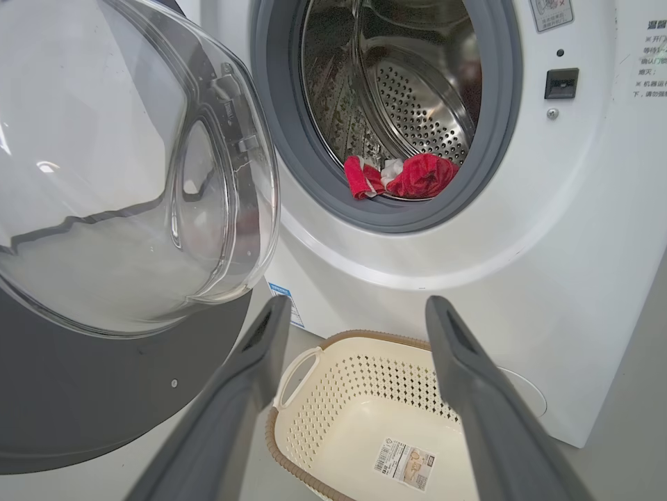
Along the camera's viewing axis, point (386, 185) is 20.2 inches out.
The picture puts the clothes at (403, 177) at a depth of 18.8 inches.
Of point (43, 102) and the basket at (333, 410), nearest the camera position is point (43, 102).
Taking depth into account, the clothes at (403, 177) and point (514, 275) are 8.0 inches apart.
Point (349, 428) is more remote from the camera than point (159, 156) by 11.0 inches.
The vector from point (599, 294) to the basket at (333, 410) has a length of 16.5 inches.
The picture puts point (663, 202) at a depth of 9.6 inches.
